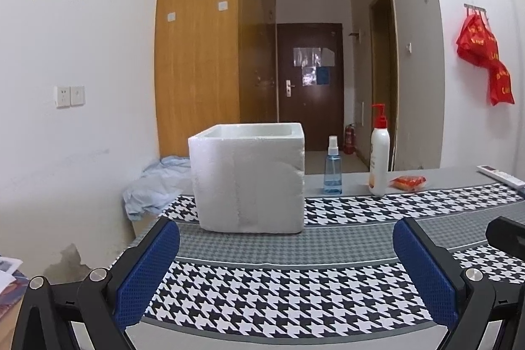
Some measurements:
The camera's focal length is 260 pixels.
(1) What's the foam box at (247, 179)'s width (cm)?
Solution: 18 centimeters
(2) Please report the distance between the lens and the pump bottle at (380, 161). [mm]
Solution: 522 millimeters
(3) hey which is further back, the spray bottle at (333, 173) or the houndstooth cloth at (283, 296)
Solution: the spray bottle
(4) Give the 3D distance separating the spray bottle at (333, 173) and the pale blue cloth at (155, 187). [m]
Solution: 1.04 meters
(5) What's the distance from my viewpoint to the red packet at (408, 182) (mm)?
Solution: 552 millimeters
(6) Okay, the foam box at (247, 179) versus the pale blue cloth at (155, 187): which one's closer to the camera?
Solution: the foam box
